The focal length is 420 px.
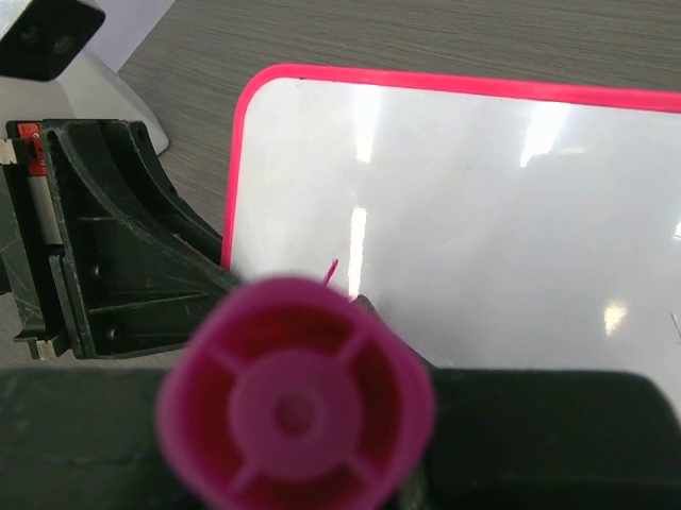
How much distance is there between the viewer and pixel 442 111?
0.501 feet

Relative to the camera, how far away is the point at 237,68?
0.458 m

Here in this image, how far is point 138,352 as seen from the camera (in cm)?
18.6

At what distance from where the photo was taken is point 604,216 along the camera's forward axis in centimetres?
13.6

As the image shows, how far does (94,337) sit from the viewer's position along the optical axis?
0.178 metres

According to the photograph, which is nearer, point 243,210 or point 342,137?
point 342,137

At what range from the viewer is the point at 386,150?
164 mm

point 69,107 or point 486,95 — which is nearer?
point 486,95

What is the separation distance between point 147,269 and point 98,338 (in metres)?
0.036

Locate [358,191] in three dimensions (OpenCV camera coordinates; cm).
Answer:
(0.7, -2.6, 17.3)

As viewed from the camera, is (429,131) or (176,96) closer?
(429,131)

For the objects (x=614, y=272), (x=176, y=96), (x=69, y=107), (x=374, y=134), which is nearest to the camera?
(x=614, y=272)

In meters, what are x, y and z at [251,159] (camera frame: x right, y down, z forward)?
(-0.042, -0.044, 0.193)

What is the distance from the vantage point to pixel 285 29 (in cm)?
46.2

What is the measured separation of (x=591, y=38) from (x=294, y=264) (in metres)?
0.338

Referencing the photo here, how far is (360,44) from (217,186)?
204 millimetres

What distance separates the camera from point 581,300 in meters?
0.143

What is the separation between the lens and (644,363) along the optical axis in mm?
138

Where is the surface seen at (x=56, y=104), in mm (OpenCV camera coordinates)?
(-131, -69, 189)

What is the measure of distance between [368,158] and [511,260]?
68 millimetres

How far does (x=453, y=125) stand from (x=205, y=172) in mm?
316

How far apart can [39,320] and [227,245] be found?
8.3 cm

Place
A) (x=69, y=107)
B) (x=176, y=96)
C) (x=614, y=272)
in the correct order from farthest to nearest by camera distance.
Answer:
(x=176, y=96) → (x=69, y=107) → (x=614, y=272)
